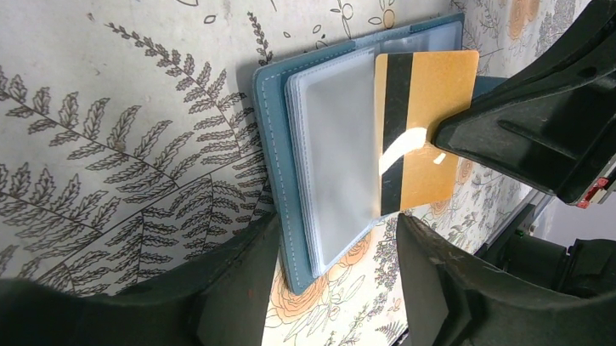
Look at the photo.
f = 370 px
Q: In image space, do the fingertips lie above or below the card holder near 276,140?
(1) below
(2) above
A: (1)
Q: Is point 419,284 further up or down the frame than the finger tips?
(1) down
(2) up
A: (1)
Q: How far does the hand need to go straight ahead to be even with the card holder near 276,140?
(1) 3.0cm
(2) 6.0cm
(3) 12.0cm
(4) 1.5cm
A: (4)
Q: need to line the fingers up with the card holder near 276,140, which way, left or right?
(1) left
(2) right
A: (1)
